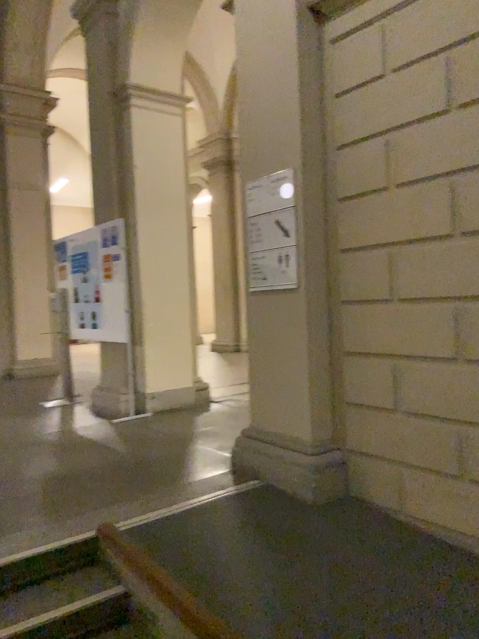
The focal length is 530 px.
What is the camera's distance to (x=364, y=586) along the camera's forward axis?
83.3 inches

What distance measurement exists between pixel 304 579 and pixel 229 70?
285 cm

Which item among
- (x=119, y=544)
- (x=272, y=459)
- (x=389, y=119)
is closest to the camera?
(x=119, y=544)

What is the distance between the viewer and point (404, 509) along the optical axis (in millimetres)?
2672

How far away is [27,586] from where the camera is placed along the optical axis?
228cm

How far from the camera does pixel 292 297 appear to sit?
3.15 m

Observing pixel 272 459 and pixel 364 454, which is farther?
pixel 272 459

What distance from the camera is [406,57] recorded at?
8.37 ft

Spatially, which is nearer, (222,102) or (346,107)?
(346,107)

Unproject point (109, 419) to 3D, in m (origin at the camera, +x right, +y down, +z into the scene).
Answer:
(-1.20, 0.99, 4.92)

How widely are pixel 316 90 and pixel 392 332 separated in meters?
1.44

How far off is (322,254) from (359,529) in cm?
144

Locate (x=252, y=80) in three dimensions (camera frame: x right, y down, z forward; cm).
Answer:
(8, -141, 321)

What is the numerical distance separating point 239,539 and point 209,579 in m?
0.35

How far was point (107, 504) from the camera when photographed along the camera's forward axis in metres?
2.87

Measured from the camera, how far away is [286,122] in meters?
3.04

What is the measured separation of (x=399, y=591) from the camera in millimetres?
2088

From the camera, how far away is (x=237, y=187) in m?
3.30

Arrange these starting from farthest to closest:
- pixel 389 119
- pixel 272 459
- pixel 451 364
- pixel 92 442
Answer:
1. pixel 92 442
2. pixel 272 459
3. pixel 389 119
4. pixel 451 364

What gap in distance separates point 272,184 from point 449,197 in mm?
1023

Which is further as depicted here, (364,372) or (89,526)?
(364,372)

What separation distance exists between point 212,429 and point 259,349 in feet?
5.09

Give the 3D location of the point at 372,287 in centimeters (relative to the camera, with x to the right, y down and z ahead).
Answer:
(70, -13, 279)
